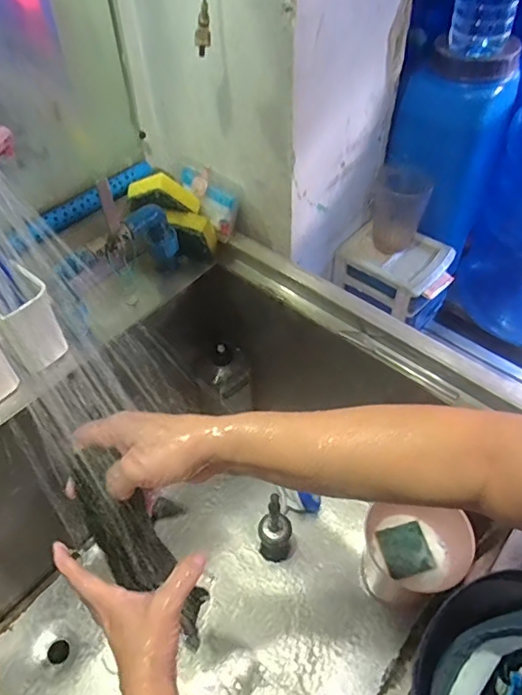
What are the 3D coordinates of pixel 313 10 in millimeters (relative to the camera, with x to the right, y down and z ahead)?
(57, -361, 557)

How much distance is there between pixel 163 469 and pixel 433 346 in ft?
1.28

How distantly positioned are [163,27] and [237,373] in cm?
52.6

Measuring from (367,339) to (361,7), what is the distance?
1.330ft

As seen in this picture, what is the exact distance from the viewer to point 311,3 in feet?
1.81

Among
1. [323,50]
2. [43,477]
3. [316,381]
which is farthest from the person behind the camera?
[316,381]

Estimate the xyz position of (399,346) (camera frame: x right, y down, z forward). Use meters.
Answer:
(0.181, -0.001, 0.669)

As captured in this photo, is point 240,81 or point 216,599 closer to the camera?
point 240,81

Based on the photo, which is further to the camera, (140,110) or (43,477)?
(140,110)

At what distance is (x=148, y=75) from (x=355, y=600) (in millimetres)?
871

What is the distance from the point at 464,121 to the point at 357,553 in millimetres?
730

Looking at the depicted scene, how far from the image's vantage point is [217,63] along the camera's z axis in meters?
0.64

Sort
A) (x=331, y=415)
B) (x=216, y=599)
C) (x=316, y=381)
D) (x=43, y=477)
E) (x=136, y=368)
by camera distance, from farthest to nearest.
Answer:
(x=316, y=381) > (x=216, y=599) > (x=136, y=368) > (x=43, y=477) > (x=331, y=415)

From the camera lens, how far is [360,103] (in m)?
0.73

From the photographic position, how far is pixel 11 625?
0.85m

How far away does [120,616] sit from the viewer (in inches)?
17.35

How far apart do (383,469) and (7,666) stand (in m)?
0.76

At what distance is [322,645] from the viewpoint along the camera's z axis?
0.82 meters

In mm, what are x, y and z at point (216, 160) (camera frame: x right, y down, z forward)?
(-63, -271, 757)

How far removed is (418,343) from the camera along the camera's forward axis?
0.65m

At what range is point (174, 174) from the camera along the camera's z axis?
0.84m

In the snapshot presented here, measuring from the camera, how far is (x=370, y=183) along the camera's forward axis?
0.90m

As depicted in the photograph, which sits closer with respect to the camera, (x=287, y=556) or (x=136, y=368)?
(x=136, y=368)
